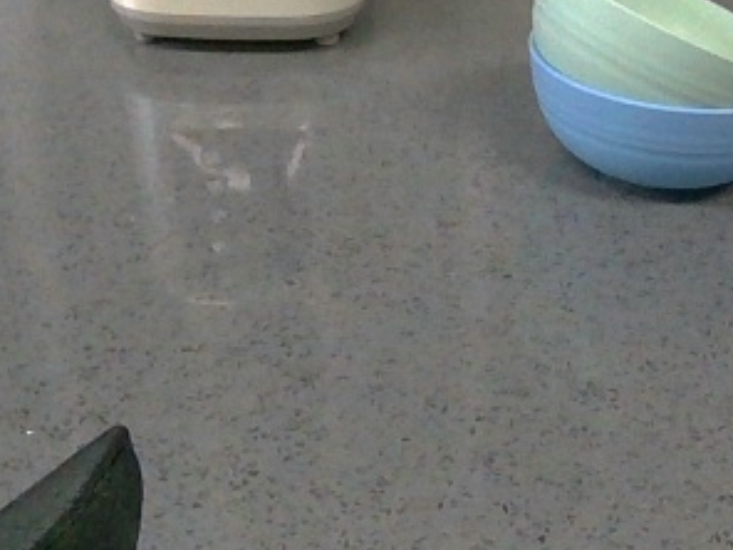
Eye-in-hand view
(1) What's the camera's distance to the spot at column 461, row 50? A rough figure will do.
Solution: about 60cm
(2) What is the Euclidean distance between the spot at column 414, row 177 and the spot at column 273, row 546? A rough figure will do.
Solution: about 22cm
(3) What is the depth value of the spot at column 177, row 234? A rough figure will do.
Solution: about 42cm
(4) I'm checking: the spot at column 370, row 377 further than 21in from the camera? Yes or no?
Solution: no
